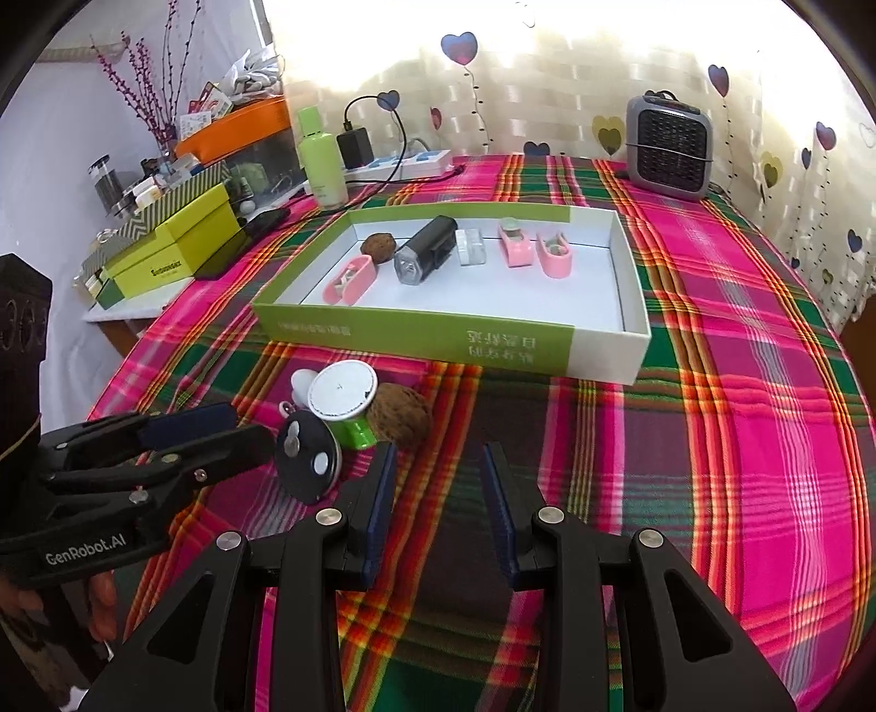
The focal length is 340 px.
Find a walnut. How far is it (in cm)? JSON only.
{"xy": [399, 416], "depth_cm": 13.9}
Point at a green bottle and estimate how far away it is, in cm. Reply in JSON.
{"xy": [321, 159], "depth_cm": 36.4}
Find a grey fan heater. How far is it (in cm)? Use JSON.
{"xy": [667, 132], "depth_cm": 25.5}
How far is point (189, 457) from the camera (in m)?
0.10
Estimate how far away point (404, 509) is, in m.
0.14
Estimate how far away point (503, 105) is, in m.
0.44
